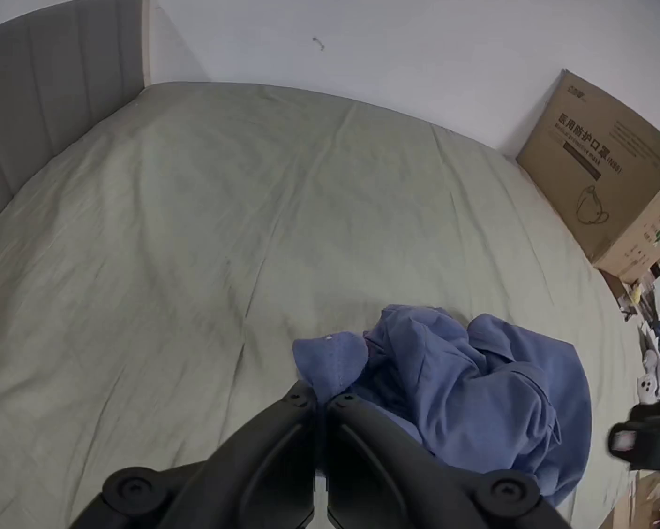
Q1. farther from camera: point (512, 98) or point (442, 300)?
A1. Given point (512, 98) and point (442, 300), the farther one from the lens is point (512, 98).

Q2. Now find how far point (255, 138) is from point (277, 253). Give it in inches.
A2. Between point (277, 253) and point (255, 138), the distance is 11.6 inches.

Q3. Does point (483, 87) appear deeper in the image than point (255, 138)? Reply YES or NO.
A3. YES

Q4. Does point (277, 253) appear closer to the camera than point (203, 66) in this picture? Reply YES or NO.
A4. YES

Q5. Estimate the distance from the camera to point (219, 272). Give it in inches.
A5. The photo places point (219, 272) at a depth of 10.6 inches.

